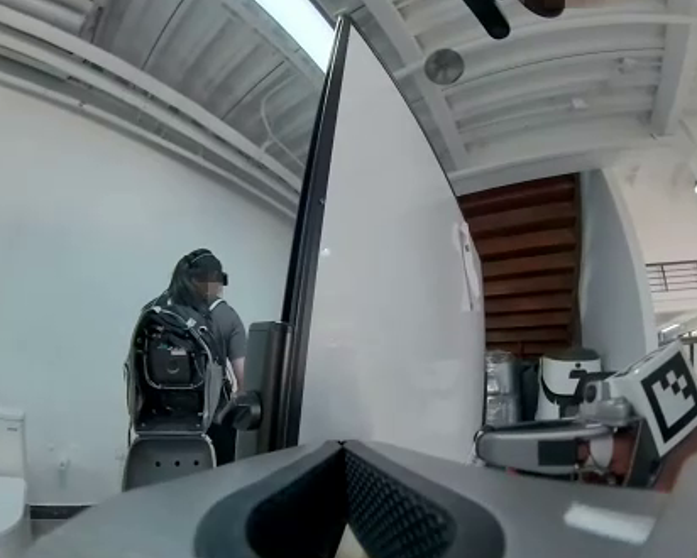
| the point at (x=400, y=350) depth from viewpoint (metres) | 0.31 |
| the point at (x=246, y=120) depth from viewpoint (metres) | 1.95 |
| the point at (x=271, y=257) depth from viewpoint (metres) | 2.45 |
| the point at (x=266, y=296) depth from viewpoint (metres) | 2.33 |
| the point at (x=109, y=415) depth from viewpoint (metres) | 1.09 |
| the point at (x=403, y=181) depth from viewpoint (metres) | 0.38 |
